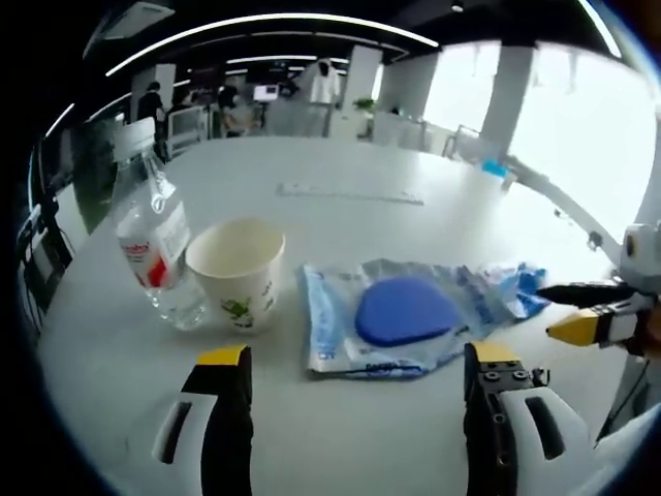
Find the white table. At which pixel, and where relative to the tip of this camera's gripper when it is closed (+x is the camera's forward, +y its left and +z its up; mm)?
(341, 211), offset (233, 14, 120)

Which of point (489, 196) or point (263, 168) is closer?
point (263, 168)

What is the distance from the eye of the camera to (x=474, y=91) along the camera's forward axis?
2.26m

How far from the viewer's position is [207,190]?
360 millimetres

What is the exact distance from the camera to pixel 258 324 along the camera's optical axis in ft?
0.54

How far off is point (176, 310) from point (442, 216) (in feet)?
1.46

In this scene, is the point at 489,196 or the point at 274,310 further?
the point at 489,196

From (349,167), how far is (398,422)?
550mm

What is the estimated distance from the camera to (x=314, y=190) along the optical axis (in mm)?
405

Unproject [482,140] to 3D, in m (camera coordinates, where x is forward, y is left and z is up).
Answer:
(1.463, -1.138, 0.982)

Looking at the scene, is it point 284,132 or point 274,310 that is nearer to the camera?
point 274,310

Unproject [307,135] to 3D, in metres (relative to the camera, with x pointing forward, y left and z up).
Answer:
(1.220, 0.276, 0.739)

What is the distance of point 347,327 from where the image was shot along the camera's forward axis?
18.5 cm

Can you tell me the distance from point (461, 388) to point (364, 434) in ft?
0.32

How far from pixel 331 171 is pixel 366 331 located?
0.43 m

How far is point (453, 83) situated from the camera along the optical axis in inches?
103.02

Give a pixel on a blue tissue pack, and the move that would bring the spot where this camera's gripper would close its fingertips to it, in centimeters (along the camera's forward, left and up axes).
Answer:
(509,284), offset (10.3, -20.7, 1.0)

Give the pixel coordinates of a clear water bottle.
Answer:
(150, 253)

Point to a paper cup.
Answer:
[237, 272]

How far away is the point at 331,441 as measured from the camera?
0.369ft

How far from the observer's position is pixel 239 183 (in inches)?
15.69
